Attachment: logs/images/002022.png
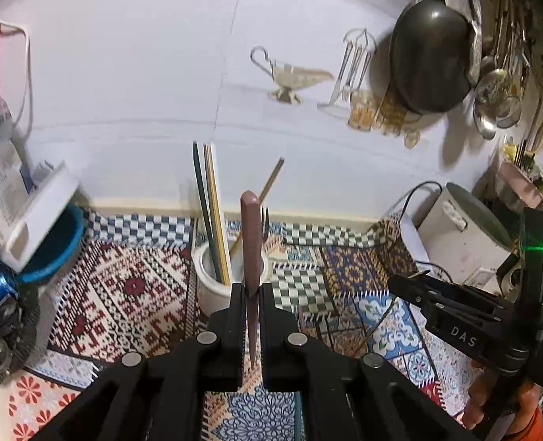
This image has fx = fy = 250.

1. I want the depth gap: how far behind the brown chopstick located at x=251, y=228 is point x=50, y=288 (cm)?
14.3
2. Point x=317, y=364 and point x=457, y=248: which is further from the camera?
point x=457, y=248
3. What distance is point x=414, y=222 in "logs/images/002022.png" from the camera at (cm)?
60.5
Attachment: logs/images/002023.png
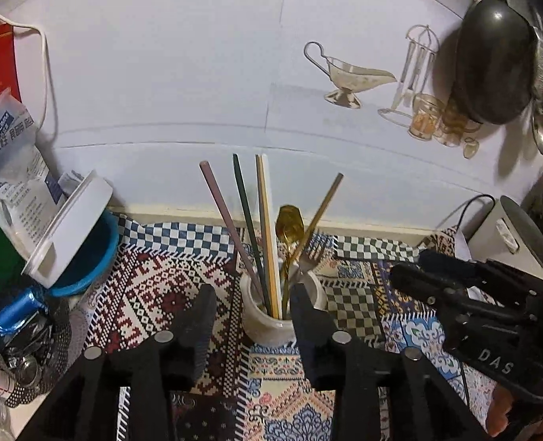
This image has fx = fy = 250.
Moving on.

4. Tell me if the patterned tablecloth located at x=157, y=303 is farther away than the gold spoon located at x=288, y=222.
Yep
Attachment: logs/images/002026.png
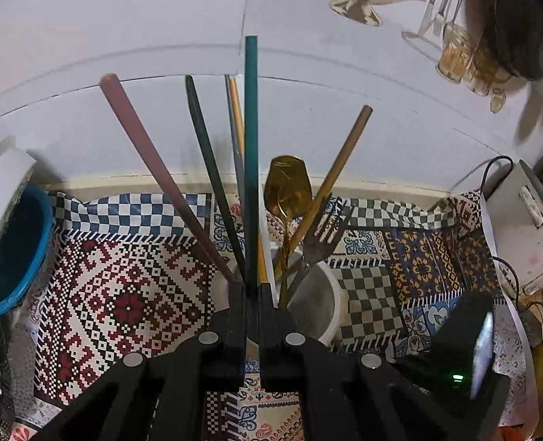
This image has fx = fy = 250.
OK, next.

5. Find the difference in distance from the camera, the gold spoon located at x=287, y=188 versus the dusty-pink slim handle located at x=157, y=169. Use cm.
6.7
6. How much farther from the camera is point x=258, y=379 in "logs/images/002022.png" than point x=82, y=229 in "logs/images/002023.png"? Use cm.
5.0
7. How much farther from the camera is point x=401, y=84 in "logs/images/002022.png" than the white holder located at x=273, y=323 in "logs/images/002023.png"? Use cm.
7.0
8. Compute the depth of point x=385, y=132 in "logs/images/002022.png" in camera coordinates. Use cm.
40.9
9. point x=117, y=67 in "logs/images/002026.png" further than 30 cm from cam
Nope
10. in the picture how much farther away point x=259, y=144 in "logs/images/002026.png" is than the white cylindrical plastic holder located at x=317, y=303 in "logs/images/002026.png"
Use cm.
8.6
